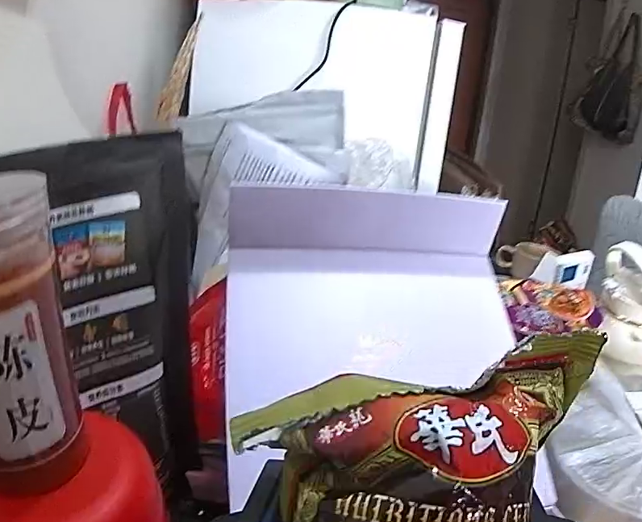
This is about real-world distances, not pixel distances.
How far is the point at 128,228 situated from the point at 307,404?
0.21 m

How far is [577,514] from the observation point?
0.920 feet

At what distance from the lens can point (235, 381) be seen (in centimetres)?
31.9

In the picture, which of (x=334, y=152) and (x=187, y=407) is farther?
(x=334, y=152)

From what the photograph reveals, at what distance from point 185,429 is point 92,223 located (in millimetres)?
154

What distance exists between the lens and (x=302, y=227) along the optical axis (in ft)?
1.28

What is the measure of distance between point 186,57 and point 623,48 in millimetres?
2144

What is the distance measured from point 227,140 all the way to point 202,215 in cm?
8.4

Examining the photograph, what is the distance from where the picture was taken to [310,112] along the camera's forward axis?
0.51m

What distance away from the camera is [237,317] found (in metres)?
0.35

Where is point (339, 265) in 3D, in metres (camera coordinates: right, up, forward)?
(0.014, -0.004, 0.393)

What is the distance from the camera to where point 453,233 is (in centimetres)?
40.7

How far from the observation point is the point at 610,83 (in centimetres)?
186.1

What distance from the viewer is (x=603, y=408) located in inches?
12.84

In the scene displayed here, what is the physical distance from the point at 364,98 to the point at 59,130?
597 mm

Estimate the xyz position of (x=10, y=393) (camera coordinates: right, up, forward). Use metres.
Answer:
(-0.114, -0.041, 0.149)

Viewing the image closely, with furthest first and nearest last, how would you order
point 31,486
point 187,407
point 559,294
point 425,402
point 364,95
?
point 364,95 → point 559,294 → point 187,407 → point 31,486 → point 425,402

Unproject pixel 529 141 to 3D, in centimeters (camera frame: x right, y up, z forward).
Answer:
(135.7, 84.3, 305.4)

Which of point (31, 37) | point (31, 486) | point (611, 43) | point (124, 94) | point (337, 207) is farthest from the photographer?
point (611, 43)

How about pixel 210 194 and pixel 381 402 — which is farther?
pixel 210 194

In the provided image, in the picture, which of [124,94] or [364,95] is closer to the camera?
[124,94]

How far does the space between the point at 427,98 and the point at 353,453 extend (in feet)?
3.08

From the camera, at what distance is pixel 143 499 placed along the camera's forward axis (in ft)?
0.62
